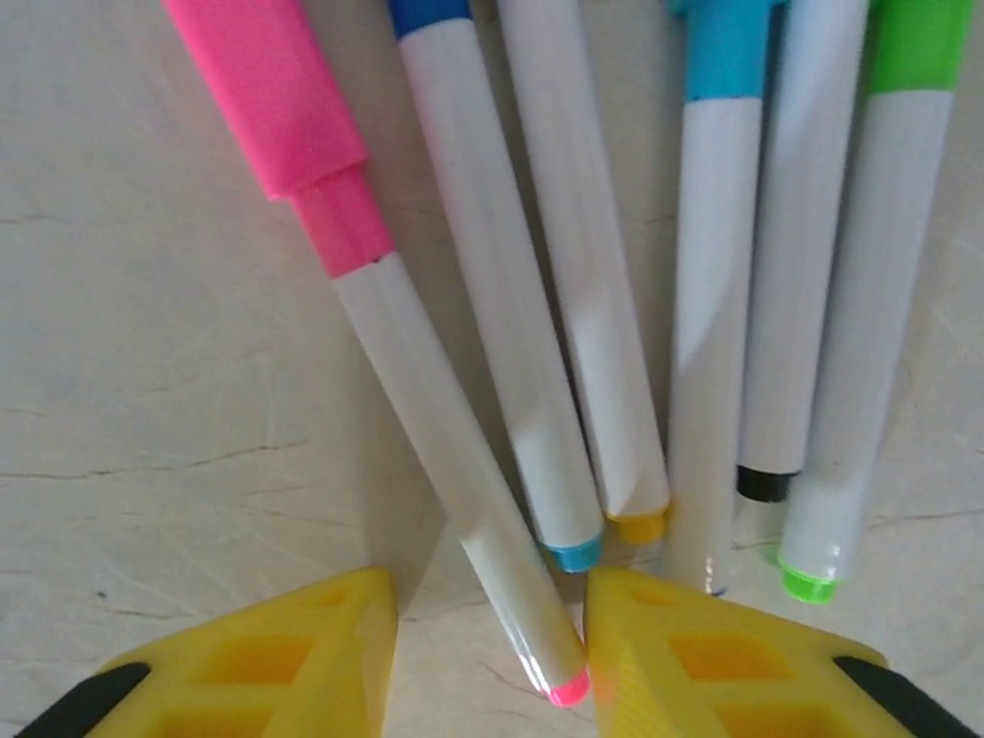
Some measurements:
<question>how far up or down should you move the gripper, in its own frame, to line up on the pen seen at (917,34), in centimetres?</question>
<answer>7.7 cm up</answer>
<question>how far up or down should you move the gripper, in its own frame, to line up on the pink cap seen at (257,57), in centimetres?</question>
<answer>7.4 cm up</answer>
<question>Is the pink cap seen at (257,57) on the left or right of the gripper as seen in the photo?</question>
<answer>Left</answer>
<question>To get my fingers lined up with the pen seen at (917,34), which way and how far do I move sideways, in centimetres?</question>
<answer>5.0 cm right</answer>
